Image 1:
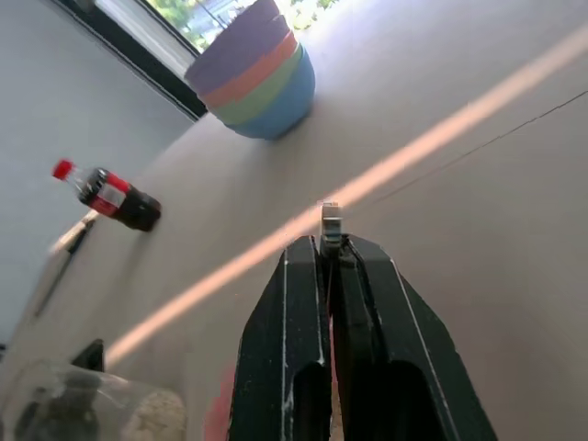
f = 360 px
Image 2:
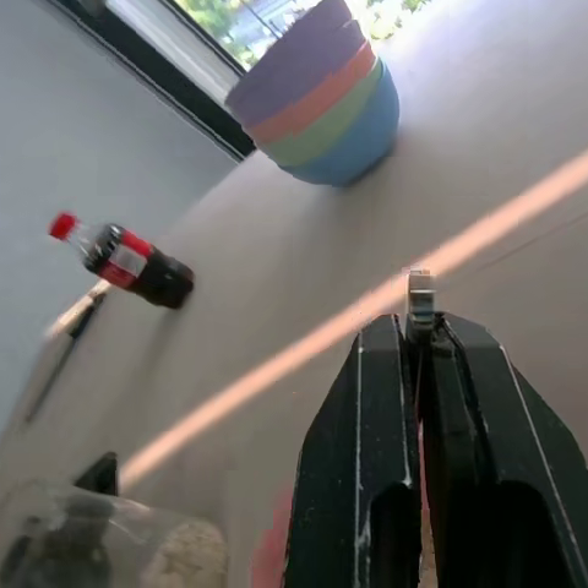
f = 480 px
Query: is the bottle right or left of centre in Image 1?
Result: Left.
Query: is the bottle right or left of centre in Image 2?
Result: Left.
